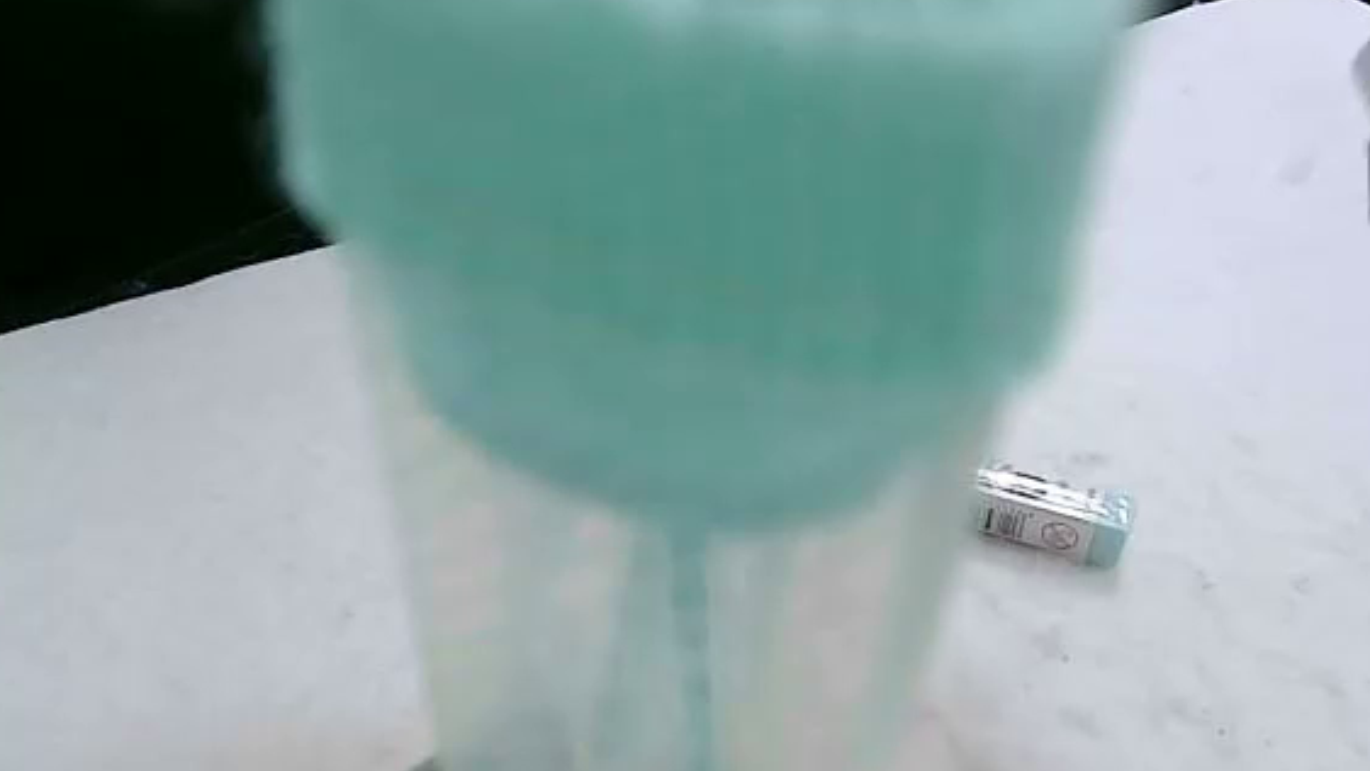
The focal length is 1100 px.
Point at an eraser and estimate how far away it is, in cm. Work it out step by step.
Position in the image: (1052, 521)
Endpoints: (974, 501), (1128, 536)
Apparent size = √((1128 - 974)² + (536 - 501)²) = 158 px
Actual size ≈ 4.2 cm
Depth = focal length · actual size / apparent size = 1100 · 4.2 / 158 = 29.2 cm
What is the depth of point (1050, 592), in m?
0.301
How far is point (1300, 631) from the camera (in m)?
0.281
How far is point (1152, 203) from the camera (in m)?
0.455
